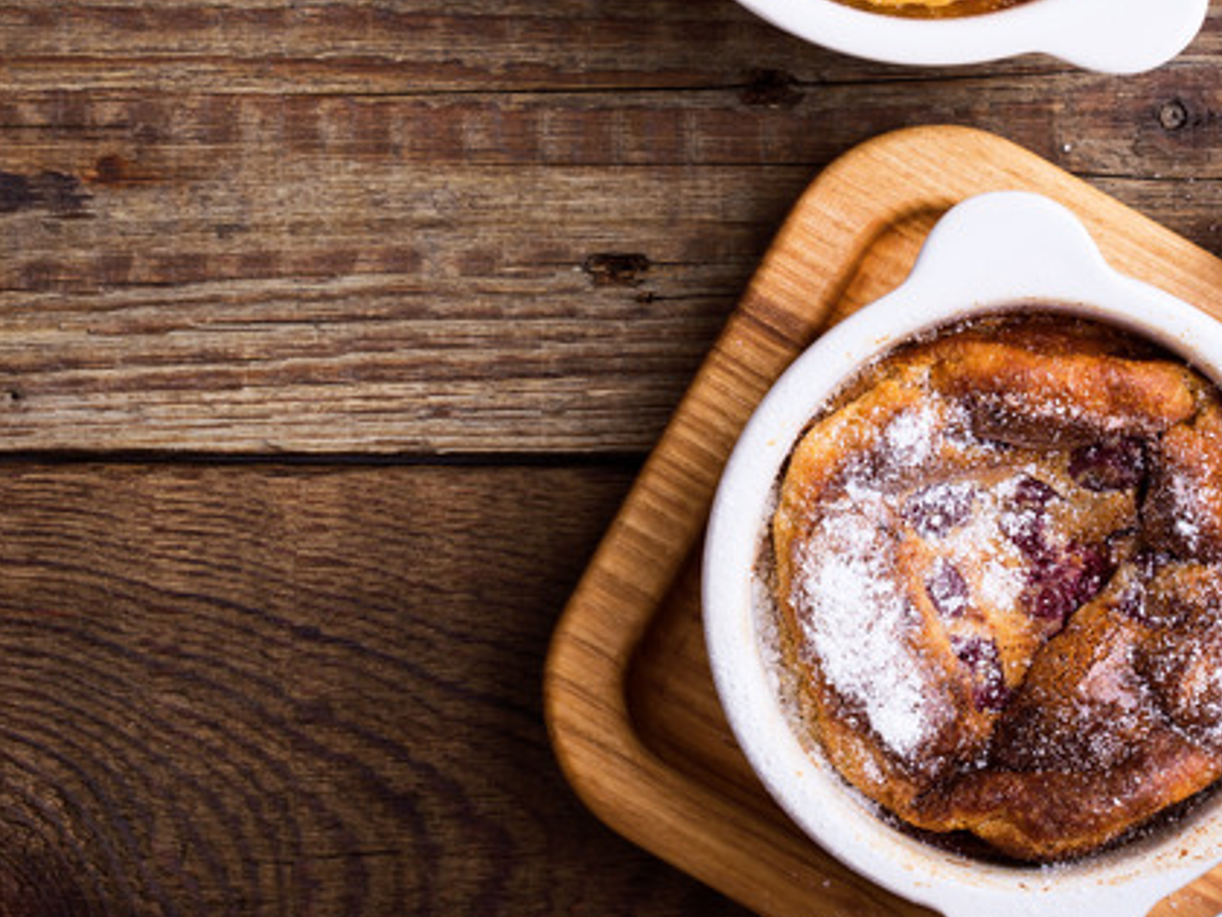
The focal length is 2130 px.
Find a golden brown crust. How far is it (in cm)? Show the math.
Location: (1031, 586)
Edges: (961, 330), (1107, 842)
Span in pixels = sqrt((1107 - 961)^2 + (842 - 330)^2) = 532 px
True span ≈ 9.6 cm
Distance from the camera = focal length * true span / span in pixels = 2130 * 9.6 / 532 = 38.4 cm
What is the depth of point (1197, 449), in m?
0.380
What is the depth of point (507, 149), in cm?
44.7
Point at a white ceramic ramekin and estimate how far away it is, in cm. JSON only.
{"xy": [839, 816], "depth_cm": 37.4}
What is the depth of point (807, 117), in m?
0.446
